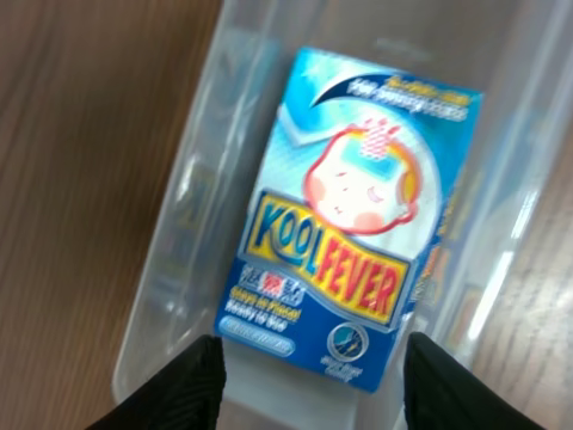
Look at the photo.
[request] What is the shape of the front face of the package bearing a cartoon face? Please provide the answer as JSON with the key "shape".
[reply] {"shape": "rectangular"}
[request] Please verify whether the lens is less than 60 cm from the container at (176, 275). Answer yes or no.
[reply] yes
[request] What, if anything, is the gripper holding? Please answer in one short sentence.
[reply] The gripper does not appear to be holding anything.
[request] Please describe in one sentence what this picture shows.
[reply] The picture shows a blue KOOLFEVER box lying inside a clear plastic container on a brown wooden surface, with two dark gripper fingertips visible at the bottom edge.
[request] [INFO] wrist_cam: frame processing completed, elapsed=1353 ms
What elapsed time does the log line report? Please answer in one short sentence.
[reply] The reported elapsed time is 1353 ms.
